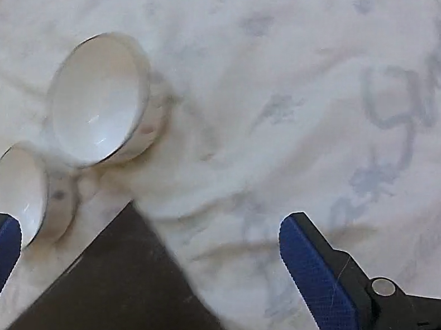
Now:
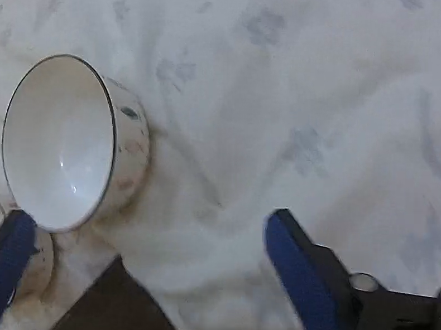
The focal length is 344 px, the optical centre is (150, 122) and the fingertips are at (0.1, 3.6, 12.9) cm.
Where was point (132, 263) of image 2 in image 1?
[144, 202]
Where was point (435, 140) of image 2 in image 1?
[376, 102]
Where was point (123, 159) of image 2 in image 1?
[148, 109]
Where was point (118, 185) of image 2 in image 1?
[142, 130]
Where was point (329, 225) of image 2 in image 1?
[296, 159]
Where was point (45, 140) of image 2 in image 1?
[88, 93]
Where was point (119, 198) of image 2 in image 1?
[142, 141]
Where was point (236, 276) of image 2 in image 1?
[226, 198]
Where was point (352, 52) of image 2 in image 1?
[317, 42]
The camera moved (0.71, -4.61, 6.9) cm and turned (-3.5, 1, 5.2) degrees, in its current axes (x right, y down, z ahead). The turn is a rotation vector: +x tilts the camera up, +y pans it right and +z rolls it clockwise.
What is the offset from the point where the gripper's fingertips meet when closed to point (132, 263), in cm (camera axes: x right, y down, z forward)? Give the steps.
Same point in image 1: (144, 202)
Lens distortion: too large to triangulate
Estimated depth: about 22.4 cm
Right of the camera: about -1.2 cm
Down from the camera: about 9.8 cm
From the fingertips = (right, down, depth) - fingertips = (-1.2, 9.8, 22.4) - (0.1, 3.6, 12.9) = (-1.3, 6.2, 9.5) cm
Is that point where the fingertips would close? no
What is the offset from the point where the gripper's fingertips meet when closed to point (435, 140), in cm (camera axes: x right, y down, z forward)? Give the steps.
Same point in image 1: (376, 102)
Lens distortion: too large to triangulate
Estimated depth: about 11.9 cm
Right of the camera: about 13.3 cm
Down from the camera: about 0.8 cm
From the fingertips = (right, down, depth) - fingertips = (13.3, 0.8, 11.9) - (0.1, 3.6, 12.9) = (13.2, -2.8, -1.0) cm
Is that point where the fingertips would close? no
